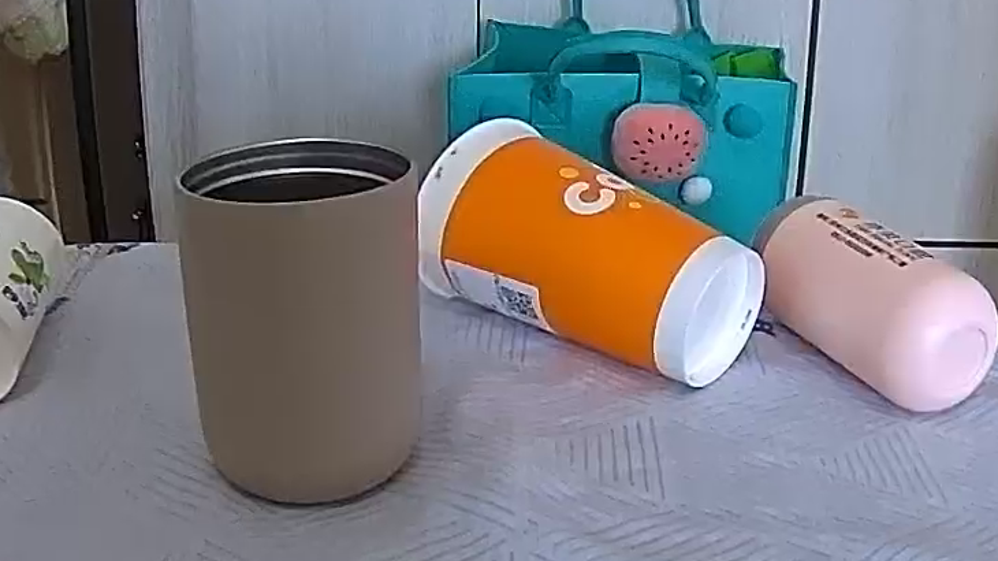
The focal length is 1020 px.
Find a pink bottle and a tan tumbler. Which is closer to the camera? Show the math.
Pink bottle: pixel (885, 301), depth ~ 37.8 cm
Tan tumbler: pixel (300, 319), depth ~ 27.8 cm
Compare the depths: 27.8 < 37.8
Closer to the camera: tan tumbler
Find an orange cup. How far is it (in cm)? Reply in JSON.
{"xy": [591, 251], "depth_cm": 38.8}
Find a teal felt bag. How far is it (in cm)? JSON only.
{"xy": [607, 106], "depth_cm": 80.6}
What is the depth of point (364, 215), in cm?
27.3
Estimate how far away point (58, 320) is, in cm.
41.6
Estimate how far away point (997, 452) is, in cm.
36.7
